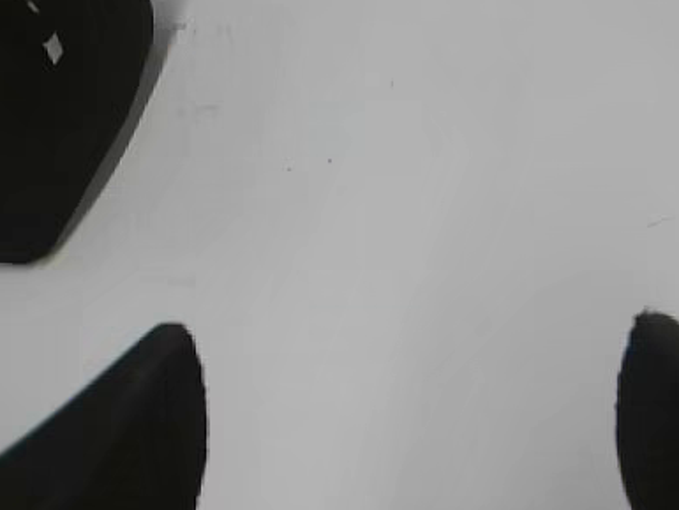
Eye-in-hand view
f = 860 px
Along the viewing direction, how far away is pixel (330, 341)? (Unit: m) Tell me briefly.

Depth: 0.366 meters.

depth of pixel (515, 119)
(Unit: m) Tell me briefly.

The camera is 0.417 meters from pixel (515, 119).

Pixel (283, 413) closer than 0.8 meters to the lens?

Yes.

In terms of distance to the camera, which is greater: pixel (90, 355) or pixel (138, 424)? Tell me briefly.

The farther one is pixel (90, 355).

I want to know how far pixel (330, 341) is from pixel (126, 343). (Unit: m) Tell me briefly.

It's about 0.084 meters.

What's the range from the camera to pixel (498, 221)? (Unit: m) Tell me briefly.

0.389 meters or so.

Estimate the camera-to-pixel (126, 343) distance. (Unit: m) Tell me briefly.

Roughly 0.373 meters from the viewpoint.

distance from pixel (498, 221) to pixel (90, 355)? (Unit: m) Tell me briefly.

I get 0.183 meters.

